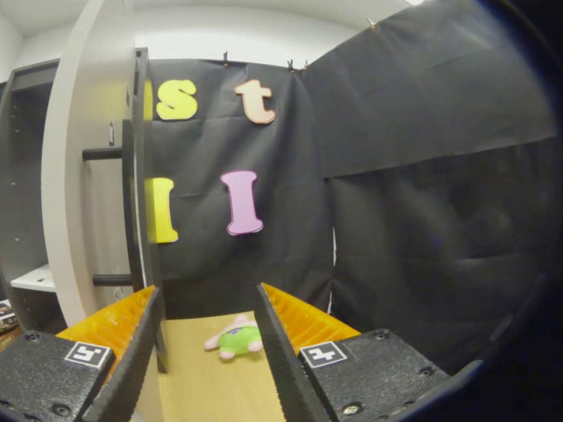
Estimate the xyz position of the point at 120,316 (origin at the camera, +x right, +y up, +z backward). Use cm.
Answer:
(-7.5, -6.4, -9.0)

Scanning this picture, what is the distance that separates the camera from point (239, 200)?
3.446 ft

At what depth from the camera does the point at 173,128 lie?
0.923 meters

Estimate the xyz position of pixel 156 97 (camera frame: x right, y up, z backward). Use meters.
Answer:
(-0.538, 0.600, -0.877)

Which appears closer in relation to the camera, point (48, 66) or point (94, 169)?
point (94, 169)

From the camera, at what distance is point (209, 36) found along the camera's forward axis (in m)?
1.000

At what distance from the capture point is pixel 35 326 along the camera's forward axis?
326mm

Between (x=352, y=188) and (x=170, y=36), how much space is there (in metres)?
1.343

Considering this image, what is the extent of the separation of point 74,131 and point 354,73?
3.563ft

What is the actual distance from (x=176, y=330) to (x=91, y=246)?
0.894m

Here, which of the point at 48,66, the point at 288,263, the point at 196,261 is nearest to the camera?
the point at 48,66

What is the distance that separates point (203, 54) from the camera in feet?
3.248

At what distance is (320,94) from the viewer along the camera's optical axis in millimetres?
1068

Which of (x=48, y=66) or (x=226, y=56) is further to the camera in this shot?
(x=226, y=56)

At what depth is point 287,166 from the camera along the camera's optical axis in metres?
1.128

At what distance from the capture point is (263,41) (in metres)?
1.121

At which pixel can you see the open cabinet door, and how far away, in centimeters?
(77,198), 10.2 centimeters

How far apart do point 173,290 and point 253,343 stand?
477mm
